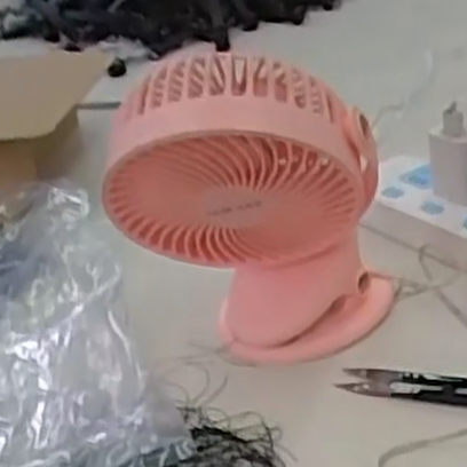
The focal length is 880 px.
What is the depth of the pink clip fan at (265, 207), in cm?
49.1
